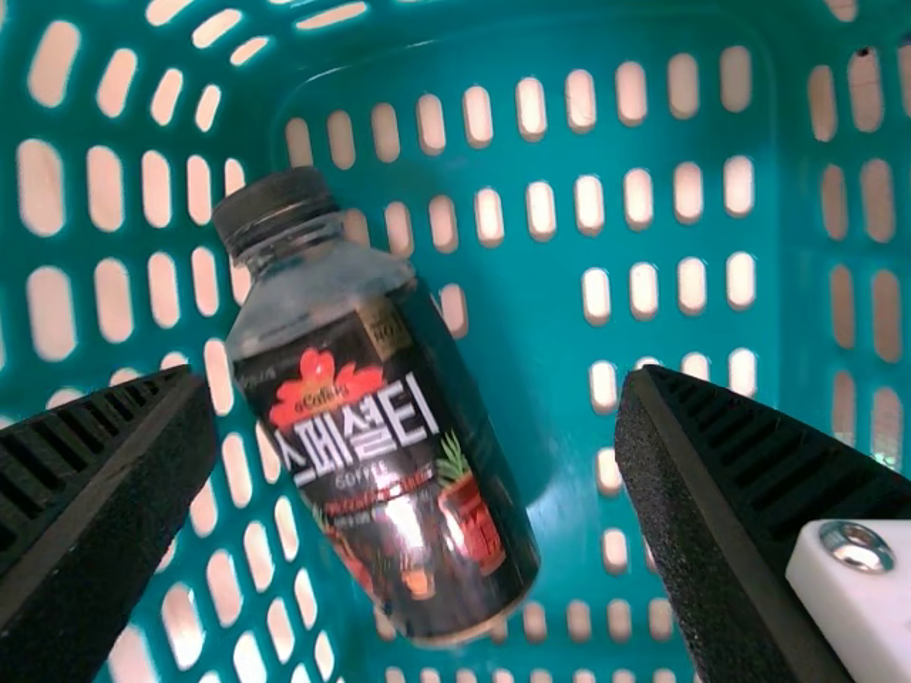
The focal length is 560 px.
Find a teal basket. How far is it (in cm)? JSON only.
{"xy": [624, 184], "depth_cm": 20.8}
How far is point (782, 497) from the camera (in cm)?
7.7
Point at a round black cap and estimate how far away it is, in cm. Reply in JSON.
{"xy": [295, 195], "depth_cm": 17.6}
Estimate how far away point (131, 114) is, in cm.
15.9
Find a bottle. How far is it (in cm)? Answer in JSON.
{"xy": [349, 370], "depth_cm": 16.5}
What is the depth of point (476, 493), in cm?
18.0
